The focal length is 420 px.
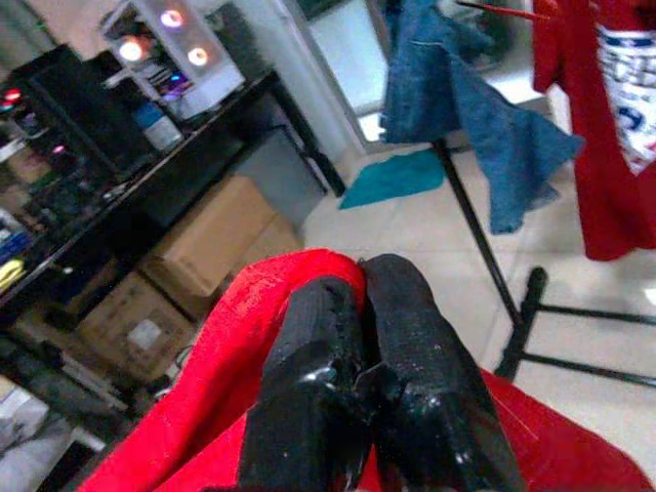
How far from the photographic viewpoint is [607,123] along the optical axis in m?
0.58

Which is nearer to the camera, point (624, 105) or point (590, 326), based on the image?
point (624, 105)

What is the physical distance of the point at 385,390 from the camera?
0.197 ft

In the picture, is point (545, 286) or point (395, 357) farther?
point (545, 286)

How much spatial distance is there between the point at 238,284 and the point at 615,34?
0.58m

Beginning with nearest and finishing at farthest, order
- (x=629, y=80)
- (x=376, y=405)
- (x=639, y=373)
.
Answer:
1. (x=376, y=405)
2. (x=629, y=80)
3. (x=639, y=373)

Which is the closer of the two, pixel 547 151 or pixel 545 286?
pixel 547 151

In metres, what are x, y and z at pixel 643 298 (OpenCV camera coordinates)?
(0.662, 0.125, 0.863)

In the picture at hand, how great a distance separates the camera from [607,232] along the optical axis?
724 millimetres

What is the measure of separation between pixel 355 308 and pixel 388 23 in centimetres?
62.1

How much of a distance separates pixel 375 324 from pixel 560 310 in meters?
1.01

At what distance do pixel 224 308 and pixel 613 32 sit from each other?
1.931 feet

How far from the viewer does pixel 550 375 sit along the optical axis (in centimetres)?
84.9

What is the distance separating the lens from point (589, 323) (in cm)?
88.3

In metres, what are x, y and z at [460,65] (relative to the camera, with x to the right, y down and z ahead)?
(0.157, -0.207, 0.487)

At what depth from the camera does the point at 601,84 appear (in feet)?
1.79

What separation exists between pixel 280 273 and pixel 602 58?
1.979ft

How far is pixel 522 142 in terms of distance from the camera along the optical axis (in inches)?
21.24

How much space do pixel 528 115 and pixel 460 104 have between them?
0.13 m

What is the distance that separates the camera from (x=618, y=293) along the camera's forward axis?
35.33 inches

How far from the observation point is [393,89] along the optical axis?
548 millimetres

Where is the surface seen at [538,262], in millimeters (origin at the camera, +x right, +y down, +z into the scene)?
(547, 61, 1066)

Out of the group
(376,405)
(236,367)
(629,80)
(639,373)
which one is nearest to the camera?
(376,405)
